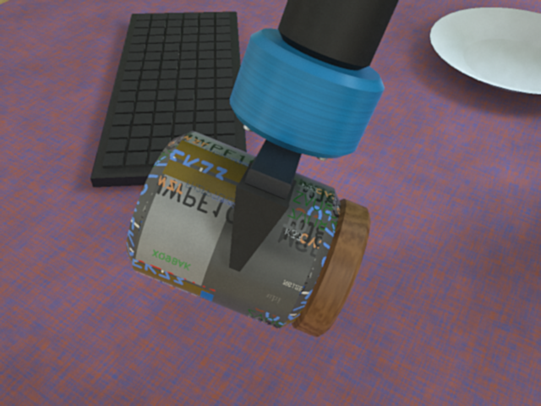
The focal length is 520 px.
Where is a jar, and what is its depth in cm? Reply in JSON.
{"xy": [199, 238], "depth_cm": 21.7}
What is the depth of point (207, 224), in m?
0.216
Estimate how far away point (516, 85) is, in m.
0.552
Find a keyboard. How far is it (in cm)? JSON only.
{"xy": [169, 91], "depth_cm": 51.1}
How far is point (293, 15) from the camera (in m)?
0.195
